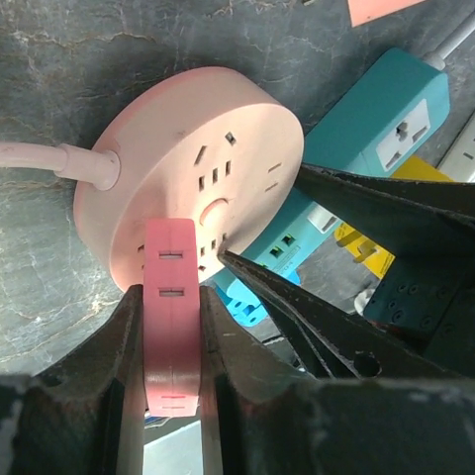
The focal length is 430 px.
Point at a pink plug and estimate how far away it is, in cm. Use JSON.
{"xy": [172, 262], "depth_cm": 13.2}
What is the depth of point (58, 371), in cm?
7.6
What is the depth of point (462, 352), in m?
0.153
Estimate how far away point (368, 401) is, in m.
0.033
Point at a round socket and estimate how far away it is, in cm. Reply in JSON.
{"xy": [218, 158], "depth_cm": 15.4}
